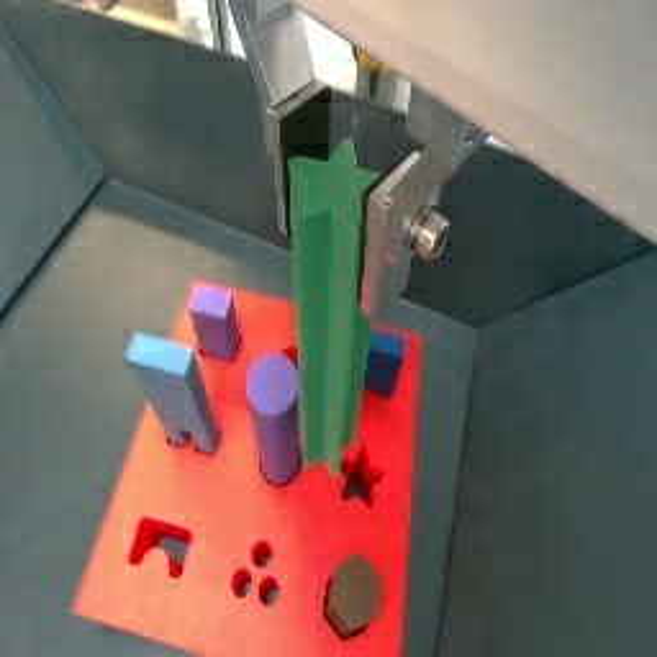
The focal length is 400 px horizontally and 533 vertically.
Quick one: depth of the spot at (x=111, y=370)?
16.2 inches.
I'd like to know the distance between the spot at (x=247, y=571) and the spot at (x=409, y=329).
10.0 inches.
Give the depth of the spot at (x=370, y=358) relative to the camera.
12.9 inches.
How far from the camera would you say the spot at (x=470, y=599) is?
12.4 inches.
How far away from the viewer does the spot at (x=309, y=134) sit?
5.5 inches.
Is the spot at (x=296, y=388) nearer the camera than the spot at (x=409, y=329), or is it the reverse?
The spot at (x=296, y=388).
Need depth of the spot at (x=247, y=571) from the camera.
11.7 inches.
